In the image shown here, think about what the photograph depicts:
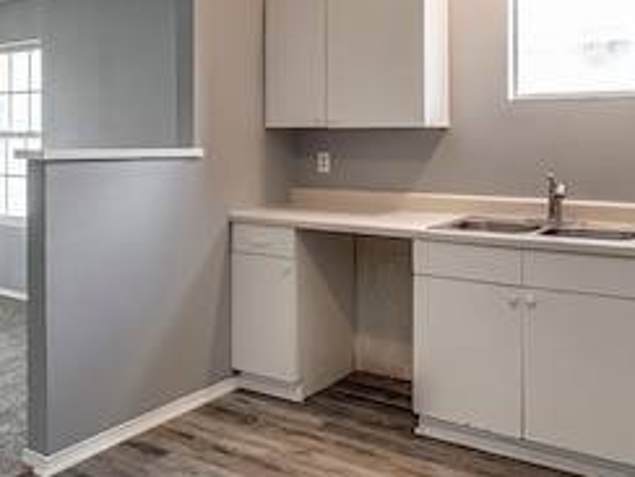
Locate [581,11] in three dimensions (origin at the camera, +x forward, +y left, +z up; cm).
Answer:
(348, -116, 102)

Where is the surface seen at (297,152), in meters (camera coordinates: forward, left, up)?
(4.26, 0.12, 0.49)

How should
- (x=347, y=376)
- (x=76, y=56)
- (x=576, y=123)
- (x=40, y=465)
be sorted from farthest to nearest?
(x=76, y=56) → (x=347, y=376) → (x=576, y=123) → (x=40, y=465)

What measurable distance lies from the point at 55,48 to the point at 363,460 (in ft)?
13.0

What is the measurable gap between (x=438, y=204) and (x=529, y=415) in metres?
1.09

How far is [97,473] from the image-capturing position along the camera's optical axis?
296 centimetres

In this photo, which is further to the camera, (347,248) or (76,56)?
(76,56)

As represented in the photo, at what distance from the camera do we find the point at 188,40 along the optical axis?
3472mm

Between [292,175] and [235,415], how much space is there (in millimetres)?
1355

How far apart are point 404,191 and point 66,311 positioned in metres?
1.80

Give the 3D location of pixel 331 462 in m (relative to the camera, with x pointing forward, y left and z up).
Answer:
(3.15, -0.04, -0.84)

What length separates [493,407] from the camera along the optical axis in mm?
3231

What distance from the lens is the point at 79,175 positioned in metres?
2.95

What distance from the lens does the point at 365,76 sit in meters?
3.66

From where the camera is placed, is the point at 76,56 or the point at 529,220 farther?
the point at 76,56

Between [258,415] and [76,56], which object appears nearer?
[258,415]

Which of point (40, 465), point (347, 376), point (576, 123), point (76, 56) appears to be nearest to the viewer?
point (40, 465)

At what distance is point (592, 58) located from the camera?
348 cm

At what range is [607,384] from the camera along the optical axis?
9.85ft

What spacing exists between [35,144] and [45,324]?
3.43 meters

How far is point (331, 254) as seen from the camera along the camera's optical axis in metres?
3.92

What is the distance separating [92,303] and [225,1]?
1.59m
